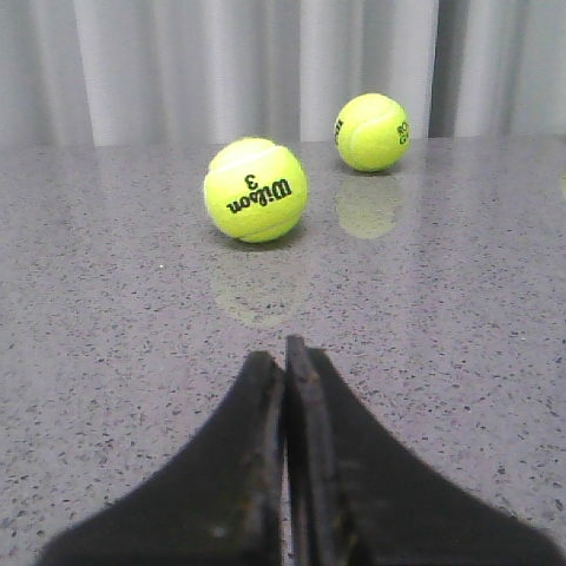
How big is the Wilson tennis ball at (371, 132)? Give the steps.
Real size ≈ 6.9 cm
Edge pixels: (371, 93), (371, 171)
Size in the image = 171 − 93 = 78 px
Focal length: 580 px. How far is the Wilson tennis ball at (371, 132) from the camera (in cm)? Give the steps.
Depth = focal length × real size ÷ size in the image = 580 × 6.9 ÷ 78 = 51.3 cm
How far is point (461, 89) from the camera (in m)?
0.650
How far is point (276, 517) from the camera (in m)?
0.082
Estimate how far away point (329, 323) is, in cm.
29.7
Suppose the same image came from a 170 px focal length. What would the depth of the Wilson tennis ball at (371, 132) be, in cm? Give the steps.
Depth = focal length × real size ÷ size in the image = 170 × 6.9 ÷ 78 = 15.0 cm
